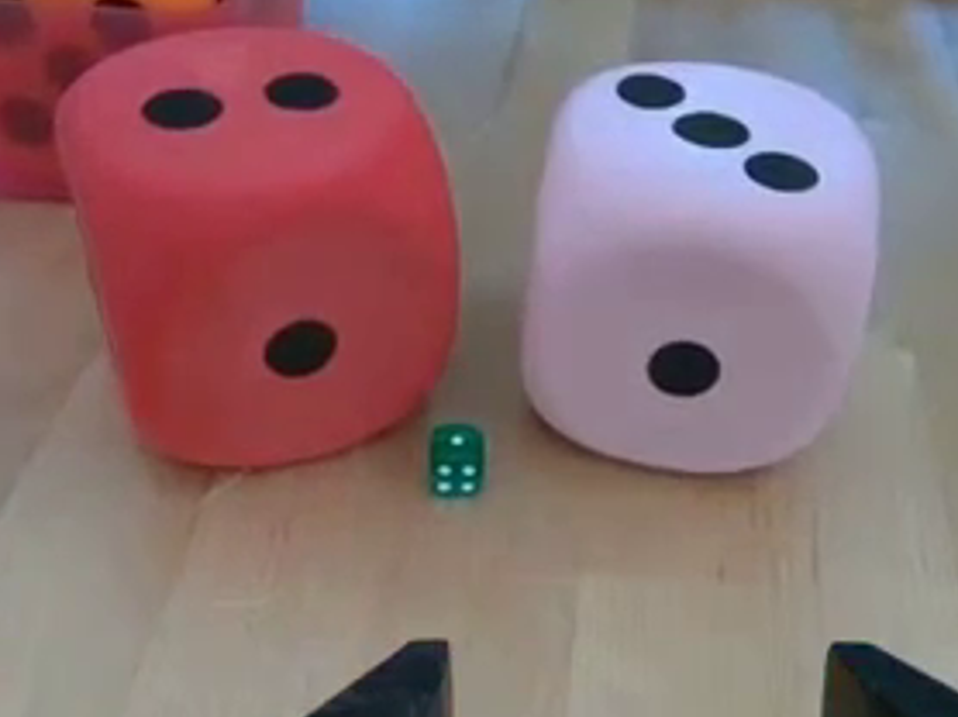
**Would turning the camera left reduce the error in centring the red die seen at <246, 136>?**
yes

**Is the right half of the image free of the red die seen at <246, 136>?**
yes

